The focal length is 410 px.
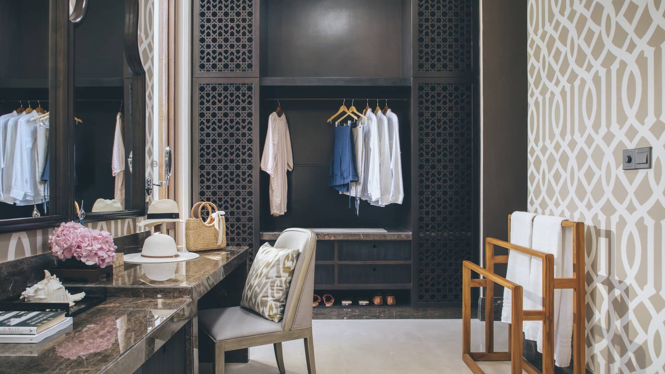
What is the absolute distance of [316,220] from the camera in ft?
13.5

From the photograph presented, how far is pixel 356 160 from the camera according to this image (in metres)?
3.79

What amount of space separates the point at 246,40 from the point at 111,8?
1531mm

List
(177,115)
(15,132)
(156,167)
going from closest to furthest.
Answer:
(15,132)
(156,167)
(177,115)

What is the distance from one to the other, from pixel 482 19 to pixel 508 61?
1.34 feet

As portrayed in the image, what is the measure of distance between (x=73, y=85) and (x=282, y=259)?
1.18 m

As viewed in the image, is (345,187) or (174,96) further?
(345,187)

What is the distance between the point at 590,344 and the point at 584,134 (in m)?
1.03

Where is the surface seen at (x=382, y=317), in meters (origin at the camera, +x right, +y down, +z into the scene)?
(0.42, 1.10, 3.42)

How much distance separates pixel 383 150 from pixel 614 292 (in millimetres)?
2141

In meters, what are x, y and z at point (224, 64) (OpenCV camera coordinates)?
(-0.94, -1.06, 3.52)

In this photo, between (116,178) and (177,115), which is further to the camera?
(177,115)

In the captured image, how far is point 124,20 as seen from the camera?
220 centimetres

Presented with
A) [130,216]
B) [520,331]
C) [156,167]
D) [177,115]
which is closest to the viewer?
[520,331]

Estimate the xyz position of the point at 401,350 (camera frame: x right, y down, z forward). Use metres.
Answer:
(0.45, 1.08, 2.69)

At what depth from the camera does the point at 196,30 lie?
3504mm

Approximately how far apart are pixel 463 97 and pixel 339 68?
129 cm

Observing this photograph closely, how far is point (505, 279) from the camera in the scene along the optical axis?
199 centimetres

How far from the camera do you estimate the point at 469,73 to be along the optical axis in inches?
137

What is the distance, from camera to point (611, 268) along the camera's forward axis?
1835mm

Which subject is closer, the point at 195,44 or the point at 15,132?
the point at 15,132

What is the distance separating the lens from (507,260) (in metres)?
2.53

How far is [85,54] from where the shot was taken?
1.84m
